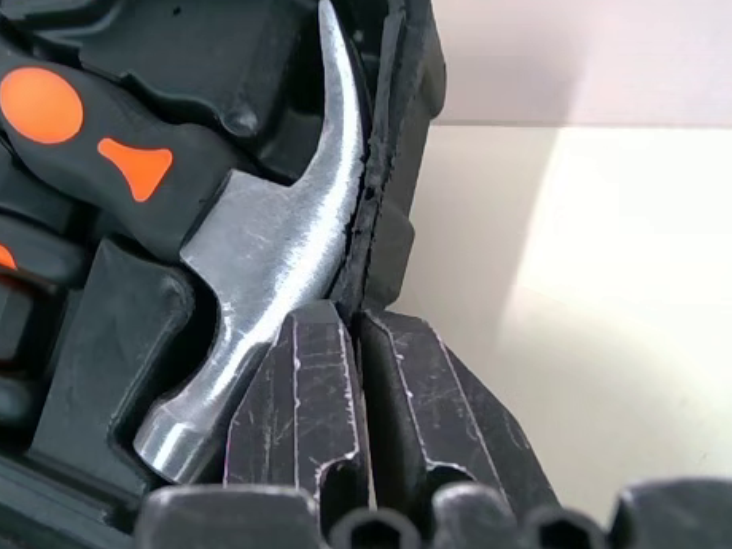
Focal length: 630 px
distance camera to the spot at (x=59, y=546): 11.3 cm
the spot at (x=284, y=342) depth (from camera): 8.4 cm
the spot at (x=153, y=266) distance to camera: 12.9 cm
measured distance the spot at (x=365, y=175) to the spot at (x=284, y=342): 4.4 cm
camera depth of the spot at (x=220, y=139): 13.5 cm
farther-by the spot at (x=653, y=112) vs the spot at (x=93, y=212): 2.3 cm
